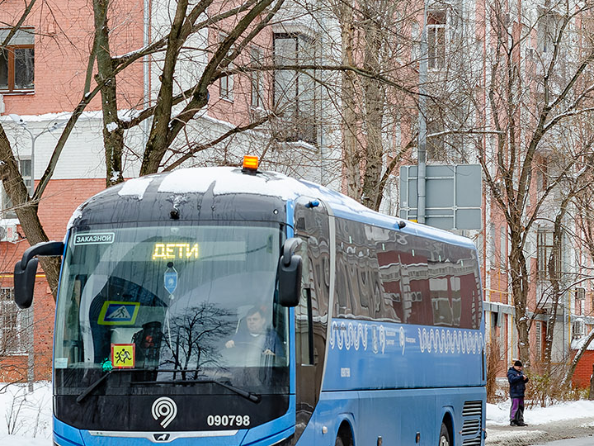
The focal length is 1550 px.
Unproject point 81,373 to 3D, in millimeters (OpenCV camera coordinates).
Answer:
(-2046, 1428, 14620)

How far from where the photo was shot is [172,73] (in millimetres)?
21719

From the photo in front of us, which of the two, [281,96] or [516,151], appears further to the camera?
[516,151]

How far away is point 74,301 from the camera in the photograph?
1478cm

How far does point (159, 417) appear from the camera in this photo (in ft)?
47.0

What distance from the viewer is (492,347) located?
4640 cm

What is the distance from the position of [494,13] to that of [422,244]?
28.0m

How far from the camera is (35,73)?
44.3 metres

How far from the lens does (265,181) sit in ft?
50.5

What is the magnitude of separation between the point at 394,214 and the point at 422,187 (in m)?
18.0

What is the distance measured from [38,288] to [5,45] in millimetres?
21785

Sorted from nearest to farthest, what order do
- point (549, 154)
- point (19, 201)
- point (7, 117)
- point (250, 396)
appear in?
point (250, 396) < point (19, 201) < point (7, 117) < point (549, 154)

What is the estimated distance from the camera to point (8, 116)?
4392cm

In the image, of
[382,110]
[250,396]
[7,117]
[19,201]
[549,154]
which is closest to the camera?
[250,396]

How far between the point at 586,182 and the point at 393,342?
34.8m

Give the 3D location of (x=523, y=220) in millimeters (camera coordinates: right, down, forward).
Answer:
(10030, -87, 69058)

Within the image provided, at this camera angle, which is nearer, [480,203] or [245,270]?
[245,270]

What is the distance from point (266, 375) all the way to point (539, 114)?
37013 millimetres

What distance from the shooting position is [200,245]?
14812 mm

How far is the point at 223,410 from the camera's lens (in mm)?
14306

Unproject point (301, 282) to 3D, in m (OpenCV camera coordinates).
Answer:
(0.04, 0.55, 14.42)

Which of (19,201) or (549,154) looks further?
(549,154)

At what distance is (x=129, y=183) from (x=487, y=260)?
4803cm
